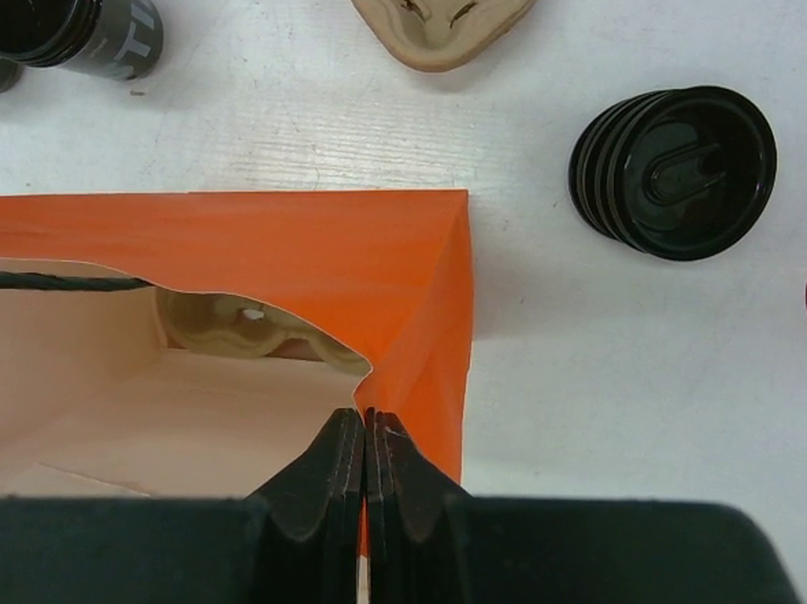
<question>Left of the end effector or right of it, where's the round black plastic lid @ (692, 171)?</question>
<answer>right</answer>
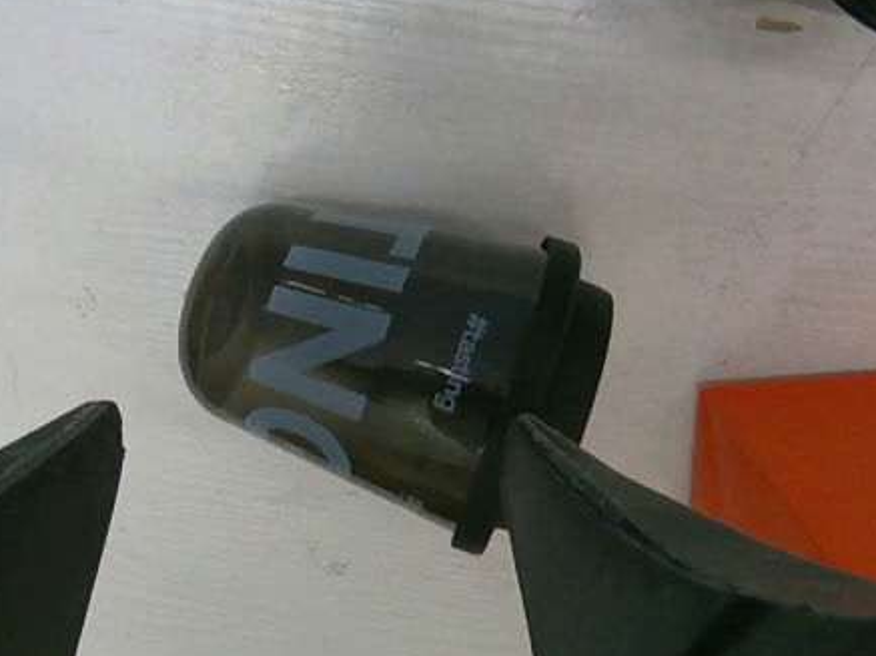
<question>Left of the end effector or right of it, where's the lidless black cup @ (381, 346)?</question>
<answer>right</answer>
